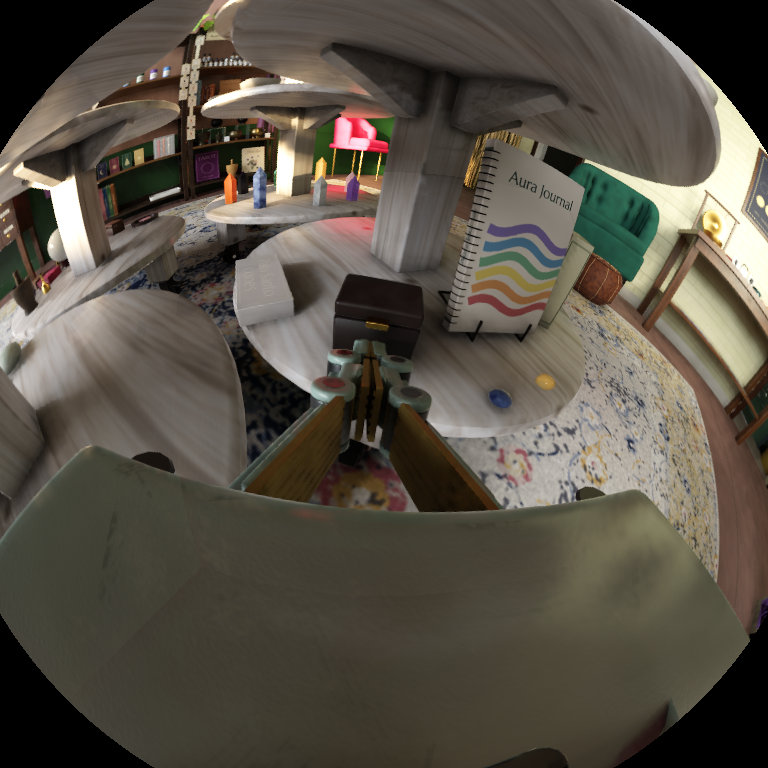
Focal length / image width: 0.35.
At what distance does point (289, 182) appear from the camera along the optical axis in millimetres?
635

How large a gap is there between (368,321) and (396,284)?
57 mm

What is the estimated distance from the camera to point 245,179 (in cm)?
65.7

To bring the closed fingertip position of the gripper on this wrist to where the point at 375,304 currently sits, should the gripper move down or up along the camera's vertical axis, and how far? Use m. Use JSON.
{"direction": "up", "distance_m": 0.052}

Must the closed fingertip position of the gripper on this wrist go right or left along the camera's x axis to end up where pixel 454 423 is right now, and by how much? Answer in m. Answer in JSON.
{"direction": "right", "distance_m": 0.072}

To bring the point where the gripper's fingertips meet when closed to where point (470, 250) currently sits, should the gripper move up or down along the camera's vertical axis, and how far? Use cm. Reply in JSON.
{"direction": "up", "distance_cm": 11.5}

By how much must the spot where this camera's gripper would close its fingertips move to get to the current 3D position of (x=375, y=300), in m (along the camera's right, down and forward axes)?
(0.005, -0.057, 0.015)

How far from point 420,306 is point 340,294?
68 millimetres

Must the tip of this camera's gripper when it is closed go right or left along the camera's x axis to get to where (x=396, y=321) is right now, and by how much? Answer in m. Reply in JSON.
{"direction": "right", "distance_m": 0.022}

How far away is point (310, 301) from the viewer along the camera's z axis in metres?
0.294

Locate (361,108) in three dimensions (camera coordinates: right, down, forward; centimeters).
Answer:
(-6.2, -76.5, 46.7)

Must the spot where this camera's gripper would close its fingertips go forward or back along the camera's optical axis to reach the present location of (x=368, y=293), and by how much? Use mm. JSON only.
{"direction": "forward", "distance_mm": 21}

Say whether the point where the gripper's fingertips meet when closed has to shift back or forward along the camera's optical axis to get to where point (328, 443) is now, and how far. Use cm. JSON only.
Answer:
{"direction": "back", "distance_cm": 9.5}

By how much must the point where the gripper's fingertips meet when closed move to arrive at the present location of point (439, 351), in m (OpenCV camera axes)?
(0.069, -0.022, 0.073)

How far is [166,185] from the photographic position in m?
1.248

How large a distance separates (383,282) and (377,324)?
0.055 m

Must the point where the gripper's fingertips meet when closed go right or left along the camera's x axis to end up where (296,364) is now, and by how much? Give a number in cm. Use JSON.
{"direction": "left", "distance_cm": 6.6}

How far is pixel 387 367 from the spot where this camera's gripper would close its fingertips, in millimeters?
39

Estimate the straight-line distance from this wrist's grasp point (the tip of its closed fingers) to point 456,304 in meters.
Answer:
0.130

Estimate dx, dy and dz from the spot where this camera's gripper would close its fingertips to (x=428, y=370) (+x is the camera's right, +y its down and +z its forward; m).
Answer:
(0.054, -0.001, 0.052)
